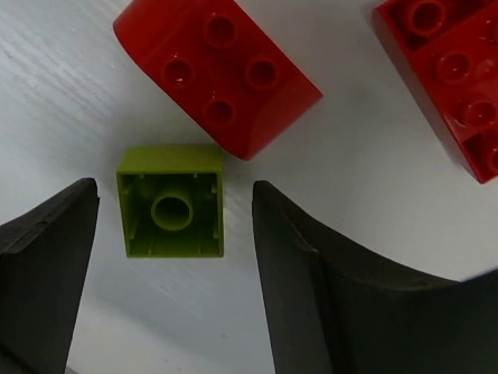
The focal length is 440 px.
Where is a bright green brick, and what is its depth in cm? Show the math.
Location: (169, 184)
Edge pixels: (120, 202), (222, 200)
Apparent span = √((222 − 120)² + (202 − 200)²) = 102 px
Actual span ≈ 3.1 cm
Depth = focal length × actual span / apparent span = 440 × 3.1 / 102 = 13.4 cm
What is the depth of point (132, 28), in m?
0.124
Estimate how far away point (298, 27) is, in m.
0.135
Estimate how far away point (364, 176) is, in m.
0.151
